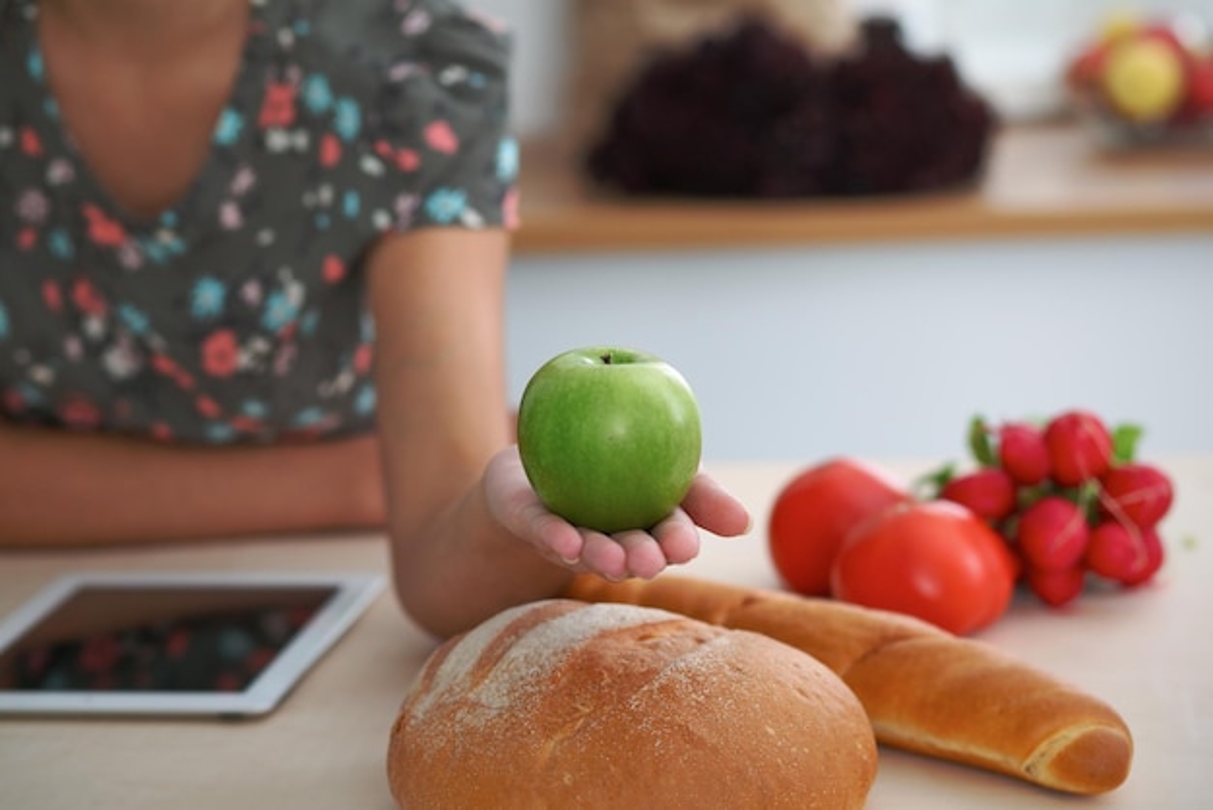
(1) Say whether the red tomato at (927, 566) sits closer to the lens than the yellow fruit at (1144, 80) does. (Y/N)
Solution: Y.
(2) camera distance: the green apple less than the bunch of red radish? (Y/N)
Solution: Y.
(3) Need the closer of pixel (376, 66) and the baguette to the camera.
Solution: The baguette.
(4) the depth at pixel (297, 322)? [centimetres]
Solution: 147 centimeters.
(5) Give me the range from the camera to pixel (154, 541). [centimetres]
Solution: 142 centimeters.
(6) Tell me the distance from the viewpoint to pixel (493, 76). [centimetres]
Solution: 140 centimeters.
